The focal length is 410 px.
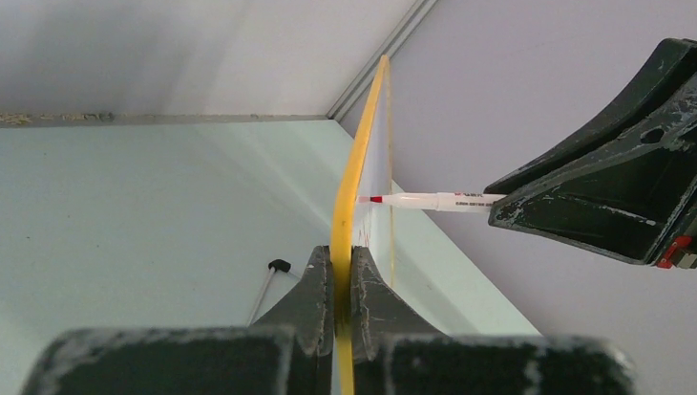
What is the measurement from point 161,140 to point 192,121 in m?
0.091

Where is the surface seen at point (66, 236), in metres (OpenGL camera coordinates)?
(-0.218, -0.030, -0.316)

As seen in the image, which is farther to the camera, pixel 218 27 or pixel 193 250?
pixel 218 27

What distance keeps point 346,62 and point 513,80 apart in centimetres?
32.0

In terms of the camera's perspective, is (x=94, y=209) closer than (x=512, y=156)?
Yes

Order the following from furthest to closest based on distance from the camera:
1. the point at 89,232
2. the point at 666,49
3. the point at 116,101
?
the point at 116,101
the point at 89,232
the point at 666,49

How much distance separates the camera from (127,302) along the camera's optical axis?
12.10 inches

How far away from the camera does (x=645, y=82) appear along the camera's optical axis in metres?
0.201

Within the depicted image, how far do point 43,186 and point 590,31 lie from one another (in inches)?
32.52

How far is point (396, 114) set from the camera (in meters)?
0.880

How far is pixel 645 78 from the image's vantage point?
0.202 metres

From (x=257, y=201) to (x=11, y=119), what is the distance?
24.9cm

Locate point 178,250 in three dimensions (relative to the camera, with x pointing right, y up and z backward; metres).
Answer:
(-0.156, -0.048, -0.375)

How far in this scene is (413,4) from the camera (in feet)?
2.621

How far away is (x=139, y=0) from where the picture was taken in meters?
0.386

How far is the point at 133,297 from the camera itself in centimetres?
31.3

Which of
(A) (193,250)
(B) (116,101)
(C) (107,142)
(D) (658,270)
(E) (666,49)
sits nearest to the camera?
(E) (666,49)

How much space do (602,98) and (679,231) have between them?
2.094 ft

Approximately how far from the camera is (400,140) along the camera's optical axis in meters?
0.887

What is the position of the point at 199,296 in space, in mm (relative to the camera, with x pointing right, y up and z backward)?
(-128, -85, -351)

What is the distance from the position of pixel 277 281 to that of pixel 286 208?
5.30 inches

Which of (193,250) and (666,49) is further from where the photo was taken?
(193,250)

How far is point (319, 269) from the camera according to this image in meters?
0.116
